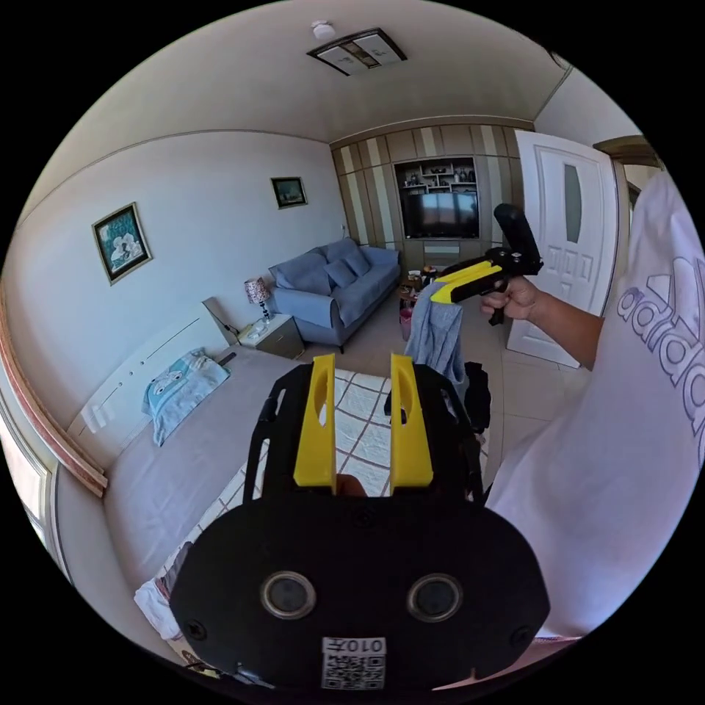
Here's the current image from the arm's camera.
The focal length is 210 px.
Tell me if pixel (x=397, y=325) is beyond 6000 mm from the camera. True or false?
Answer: False.
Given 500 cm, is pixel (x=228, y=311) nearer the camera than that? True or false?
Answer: True.
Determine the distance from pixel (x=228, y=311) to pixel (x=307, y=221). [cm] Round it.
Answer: 201 cm.
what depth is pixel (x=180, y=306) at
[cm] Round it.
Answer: 166 cm.
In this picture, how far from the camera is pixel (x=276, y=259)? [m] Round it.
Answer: 2.63 m.
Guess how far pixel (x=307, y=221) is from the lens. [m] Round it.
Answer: 2.94 m.
